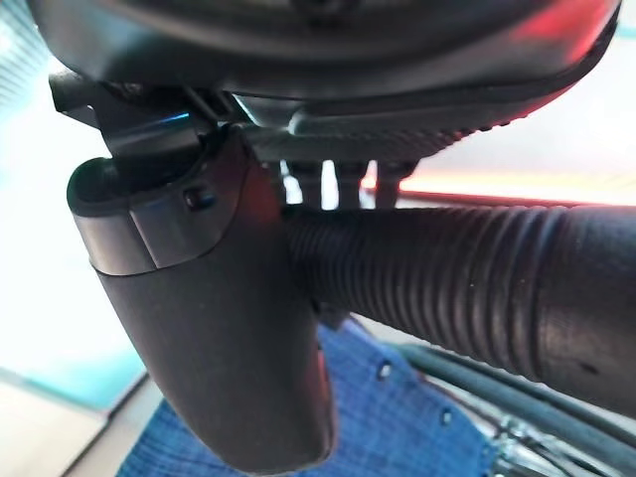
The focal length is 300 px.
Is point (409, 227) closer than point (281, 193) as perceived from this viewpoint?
Yes

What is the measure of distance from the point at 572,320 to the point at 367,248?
0.038 metres

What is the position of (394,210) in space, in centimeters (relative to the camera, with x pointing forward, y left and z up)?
(7.2, -1.9, 0.9)

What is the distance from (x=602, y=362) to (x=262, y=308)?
0.191ft

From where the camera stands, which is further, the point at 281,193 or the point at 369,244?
the point at 281,193

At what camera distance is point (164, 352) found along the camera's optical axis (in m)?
0.062

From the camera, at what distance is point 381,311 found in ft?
0.222

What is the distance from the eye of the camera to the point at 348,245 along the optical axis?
2.80 inches

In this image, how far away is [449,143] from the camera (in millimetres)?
72

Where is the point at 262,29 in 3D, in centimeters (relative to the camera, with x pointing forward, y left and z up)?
(4.0, 0.7, 2.9)

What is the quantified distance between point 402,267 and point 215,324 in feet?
0.132

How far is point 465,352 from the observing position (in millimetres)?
57

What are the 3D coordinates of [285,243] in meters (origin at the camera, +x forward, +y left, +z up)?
(0.072, 0.007, 0.001)

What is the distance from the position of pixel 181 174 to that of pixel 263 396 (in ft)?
0.170

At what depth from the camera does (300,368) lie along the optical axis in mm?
73

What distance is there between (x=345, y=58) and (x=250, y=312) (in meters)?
0.049

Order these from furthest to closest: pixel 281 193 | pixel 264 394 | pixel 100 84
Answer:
pixel 281 193 → pixel 264 394 → pixel 100 84

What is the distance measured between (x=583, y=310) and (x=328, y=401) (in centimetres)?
6.3

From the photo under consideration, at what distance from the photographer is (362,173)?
0.123 metres

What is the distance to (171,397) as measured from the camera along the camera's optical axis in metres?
0.067

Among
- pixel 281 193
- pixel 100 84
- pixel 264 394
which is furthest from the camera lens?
pixel 281 193

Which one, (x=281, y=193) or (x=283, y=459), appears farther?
(x=281, y=193)

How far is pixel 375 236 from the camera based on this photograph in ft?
0.224
